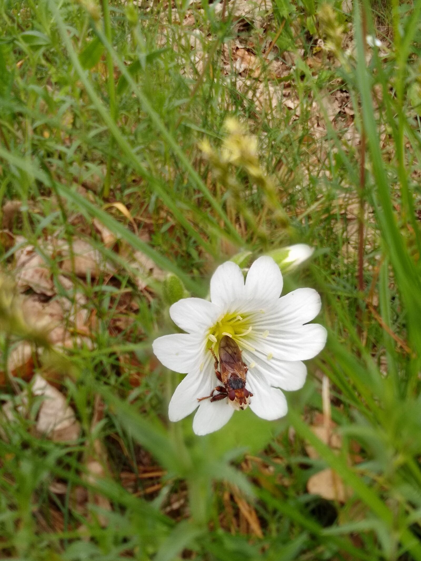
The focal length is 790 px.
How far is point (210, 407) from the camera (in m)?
0.107
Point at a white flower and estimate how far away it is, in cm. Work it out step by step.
Location: (254, 336)
Edge pixels: (168, 412), (313, 289)
Span in pixels = √((313 − 168)² + (412 − 289)²) = 190 px
True span ≈ 2.6 cm
Distance = focal length × true span / span in pixels = 790 × 2.6 / 190 = 10.8 cm
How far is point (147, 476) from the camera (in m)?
0.113
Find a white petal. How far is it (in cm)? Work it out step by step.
Location: (292, 342)
Edge pixels: (240, 343), (325, 339)
Span in pixels = √((325 − 240)² + (343 − 339)²) = 85 px
True span ≈ 1.2 cm
Distance = focal length × true span / span in pixels = 790 × 1.2 / 85 = 11.2 cm
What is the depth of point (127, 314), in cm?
13.6
